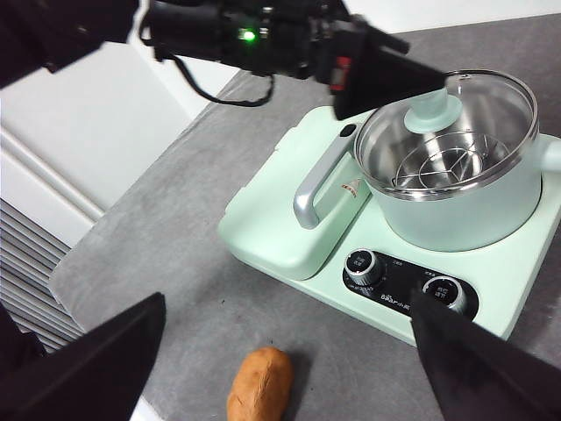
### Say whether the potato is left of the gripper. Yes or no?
yes

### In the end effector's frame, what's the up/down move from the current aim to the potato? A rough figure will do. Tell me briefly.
The potato is 24 cm down.

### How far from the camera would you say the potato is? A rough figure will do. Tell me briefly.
Roughly 39 cm from the viewpoint.

